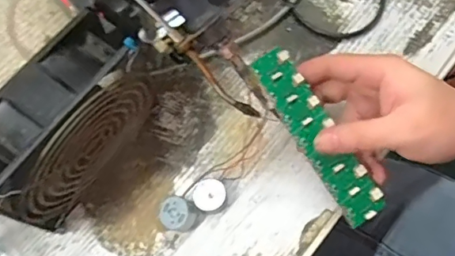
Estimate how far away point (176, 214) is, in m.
0.346
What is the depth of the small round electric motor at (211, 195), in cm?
36.4
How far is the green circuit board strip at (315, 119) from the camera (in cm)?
35.2
